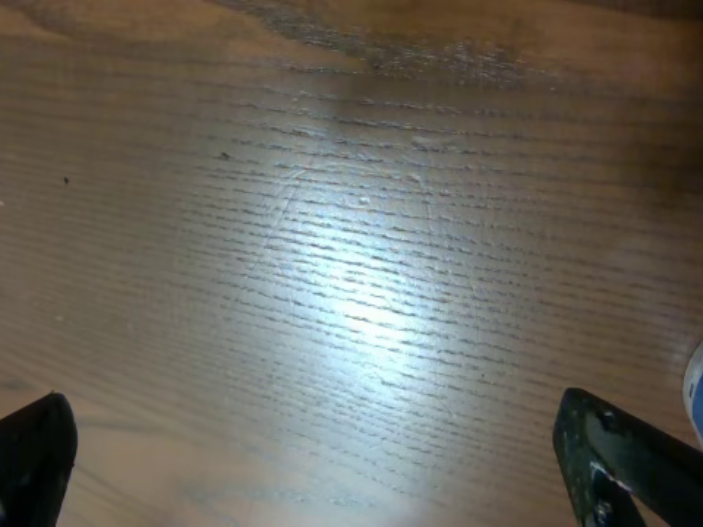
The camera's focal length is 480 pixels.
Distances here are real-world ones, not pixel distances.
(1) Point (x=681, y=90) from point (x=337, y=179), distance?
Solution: Roughly 8.8 cm.
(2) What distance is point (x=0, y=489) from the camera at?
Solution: Close to 6.9 cm.
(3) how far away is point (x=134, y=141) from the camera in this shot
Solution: It's roughly 16.0 cm from the lens.
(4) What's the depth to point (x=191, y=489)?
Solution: Close to 24.9 cm.
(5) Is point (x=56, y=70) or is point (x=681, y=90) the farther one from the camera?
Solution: Point (x=56, y=70).
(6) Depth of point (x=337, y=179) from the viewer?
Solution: Roughly 14.8 cm.
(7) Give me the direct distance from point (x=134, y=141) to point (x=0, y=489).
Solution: Roughly 12.2 cm in a straight line.
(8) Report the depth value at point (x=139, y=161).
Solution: I'd estimate 16.3 cm.
